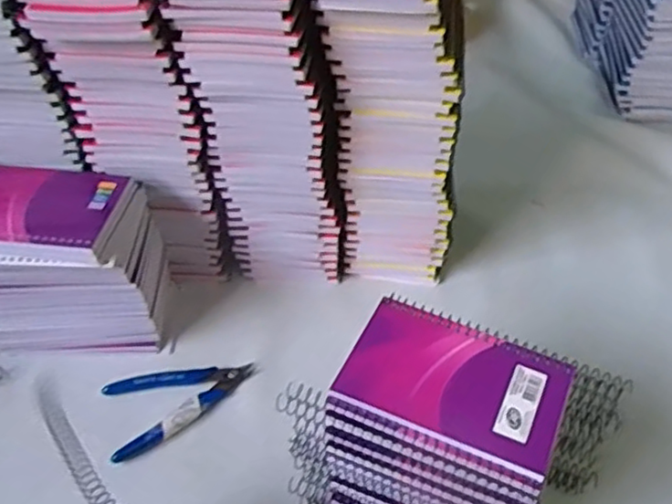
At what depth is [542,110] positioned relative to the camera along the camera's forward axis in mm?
823

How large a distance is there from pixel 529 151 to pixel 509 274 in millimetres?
209

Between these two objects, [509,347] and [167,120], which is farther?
[167,120]

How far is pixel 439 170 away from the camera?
0.54 m

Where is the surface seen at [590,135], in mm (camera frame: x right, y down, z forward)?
(309, -141, 782)

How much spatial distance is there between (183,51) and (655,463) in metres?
0.46

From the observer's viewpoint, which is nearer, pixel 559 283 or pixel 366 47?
pixel 366 47

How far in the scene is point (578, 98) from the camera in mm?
837

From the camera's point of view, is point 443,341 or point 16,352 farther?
point 16,352

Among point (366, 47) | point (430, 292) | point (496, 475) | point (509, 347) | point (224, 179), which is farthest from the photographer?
point (430, 292)

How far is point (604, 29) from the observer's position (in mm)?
860

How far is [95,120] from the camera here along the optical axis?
503mm

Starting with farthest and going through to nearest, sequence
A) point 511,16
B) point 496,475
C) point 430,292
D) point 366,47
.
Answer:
point 511,16, point 430,292, point 366,47, point 496,475

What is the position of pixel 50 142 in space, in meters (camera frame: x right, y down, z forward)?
(-0.220, -0.084, 0.517)

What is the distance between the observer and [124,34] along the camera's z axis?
44.3 cm

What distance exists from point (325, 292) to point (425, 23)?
264 mm

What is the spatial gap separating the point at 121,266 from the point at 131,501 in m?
0.17

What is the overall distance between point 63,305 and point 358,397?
27.5 centimetres

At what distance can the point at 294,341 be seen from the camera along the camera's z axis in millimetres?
578

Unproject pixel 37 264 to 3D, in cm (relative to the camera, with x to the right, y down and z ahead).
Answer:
(-21.8, 0.9, 49.2)

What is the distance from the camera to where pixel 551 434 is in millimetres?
364

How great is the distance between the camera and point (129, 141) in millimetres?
514

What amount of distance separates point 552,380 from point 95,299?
348 millimetres
